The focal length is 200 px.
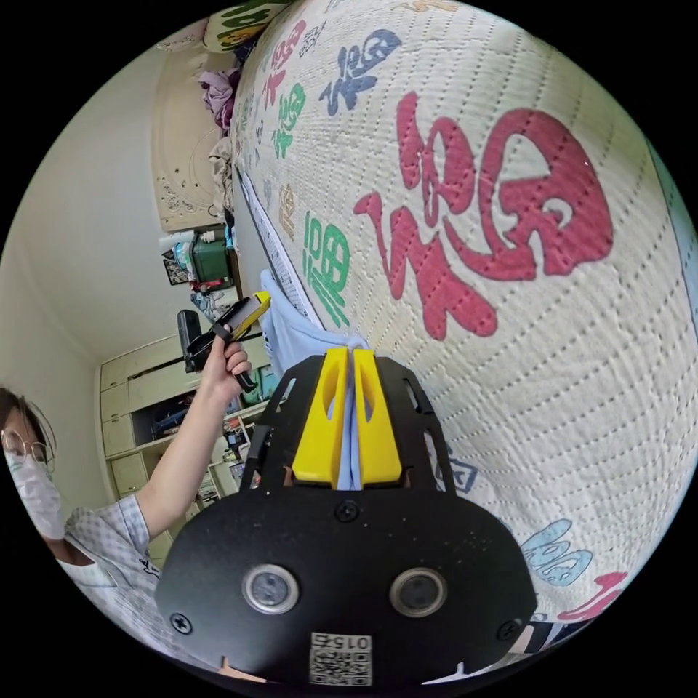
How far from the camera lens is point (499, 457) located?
0.319ft

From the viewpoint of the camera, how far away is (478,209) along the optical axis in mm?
71

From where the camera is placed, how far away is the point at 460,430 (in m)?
0.12

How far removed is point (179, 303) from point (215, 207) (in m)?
1.75

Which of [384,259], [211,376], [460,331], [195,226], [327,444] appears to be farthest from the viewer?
[195,226]

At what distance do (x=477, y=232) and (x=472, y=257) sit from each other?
1.3 cm

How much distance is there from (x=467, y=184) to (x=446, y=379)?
4.39 inches

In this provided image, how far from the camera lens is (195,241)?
154.8 centimetres

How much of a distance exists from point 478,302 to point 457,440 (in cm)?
9.5

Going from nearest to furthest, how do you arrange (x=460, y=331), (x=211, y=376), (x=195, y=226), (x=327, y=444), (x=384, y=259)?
(x=327, y=444)
(x=460, y=331)
(x=384, y=259)
(x=211, y=376)
(x=195, y=226)

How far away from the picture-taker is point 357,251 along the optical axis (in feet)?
0.53

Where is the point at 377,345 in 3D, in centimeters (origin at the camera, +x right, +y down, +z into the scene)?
(2.3, -0.7, 18.1)

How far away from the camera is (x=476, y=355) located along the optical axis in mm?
99

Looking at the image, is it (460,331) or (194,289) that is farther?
(194,289)

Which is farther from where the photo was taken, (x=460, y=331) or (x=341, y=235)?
(x=341, y=235)

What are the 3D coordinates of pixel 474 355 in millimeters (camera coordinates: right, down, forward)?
(67, 1, 100)

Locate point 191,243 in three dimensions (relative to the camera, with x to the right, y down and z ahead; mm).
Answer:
(-1630, -1107, 1524)

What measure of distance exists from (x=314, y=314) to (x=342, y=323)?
0.258 ft

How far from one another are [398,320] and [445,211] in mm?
80

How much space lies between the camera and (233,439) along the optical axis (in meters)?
2.50

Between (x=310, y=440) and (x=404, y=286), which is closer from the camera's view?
(x=310, y=440)

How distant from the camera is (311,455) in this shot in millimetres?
64

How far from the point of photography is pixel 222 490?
235.3 cm
